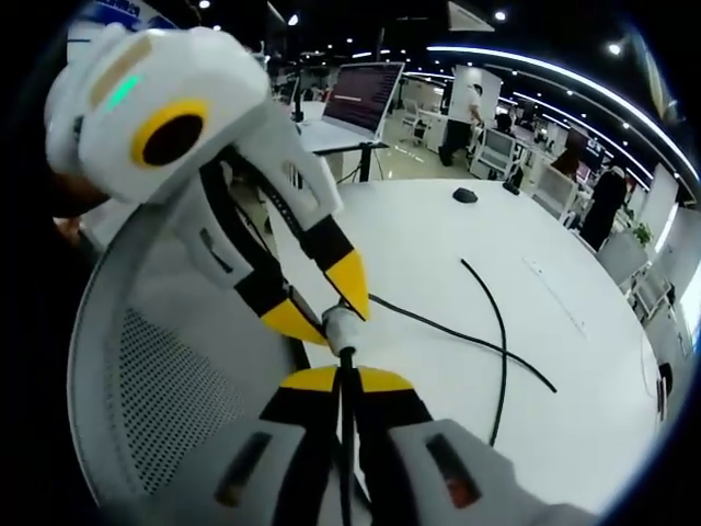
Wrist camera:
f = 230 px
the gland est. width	0.9 inches
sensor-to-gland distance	4.9 inches
